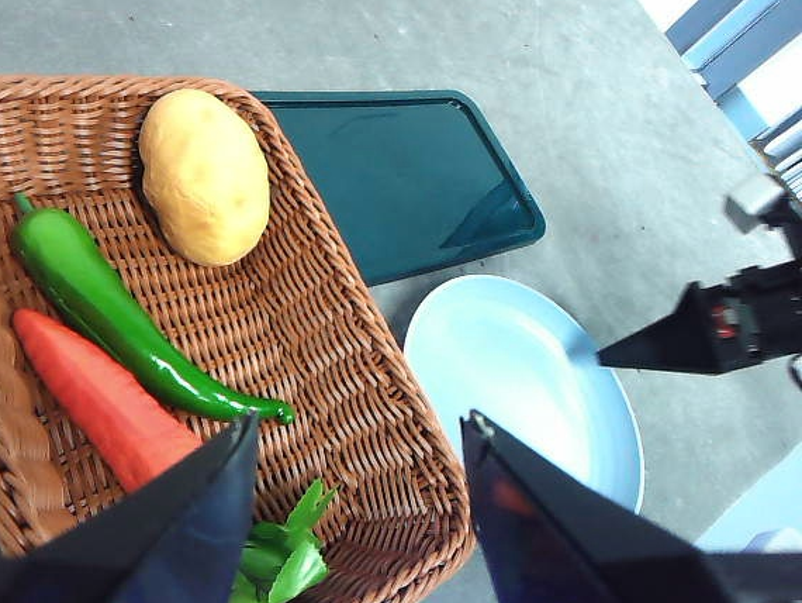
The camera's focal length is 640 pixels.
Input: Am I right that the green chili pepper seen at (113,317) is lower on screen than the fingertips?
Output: no
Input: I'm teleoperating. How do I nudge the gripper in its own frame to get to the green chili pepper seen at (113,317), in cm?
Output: left: 11.6 centimeters, then down: 3.9 centimeters, then forward: 17.1 centimeters
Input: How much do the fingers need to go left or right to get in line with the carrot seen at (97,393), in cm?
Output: left: 11.6 centimeters
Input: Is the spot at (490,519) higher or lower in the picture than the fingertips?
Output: lower
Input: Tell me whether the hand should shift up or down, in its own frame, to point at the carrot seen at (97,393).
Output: down
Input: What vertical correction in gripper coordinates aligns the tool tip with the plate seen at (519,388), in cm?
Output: down: 14.8 centimeters
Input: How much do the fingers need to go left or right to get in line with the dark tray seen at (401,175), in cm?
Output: right: 3.0 centimeters
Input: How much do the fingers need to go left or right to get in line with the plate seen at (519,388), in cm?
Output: right: 11.3 centimeters
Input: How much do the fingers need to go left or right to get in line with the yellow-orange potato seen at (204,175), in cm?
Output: left: 8.0 centimeters
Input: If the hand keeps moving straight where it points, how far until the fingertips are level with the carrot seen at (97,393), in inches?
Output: 5.6 inches
